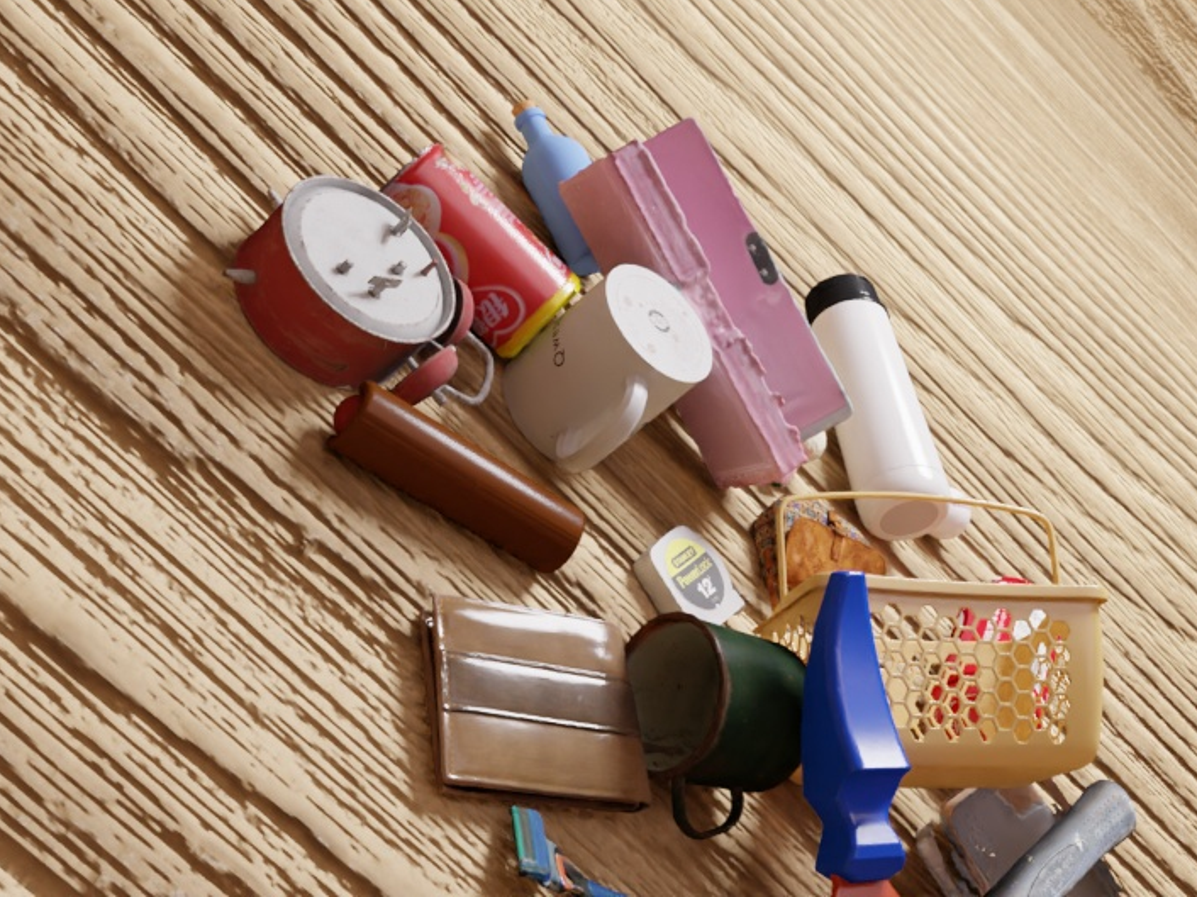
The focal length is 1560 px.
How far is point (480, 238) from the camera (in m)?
0.90
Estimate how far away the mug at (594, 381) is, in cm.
91.5
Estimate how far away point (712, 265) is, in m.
0.96
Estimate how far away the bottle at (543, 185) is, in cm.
107.2
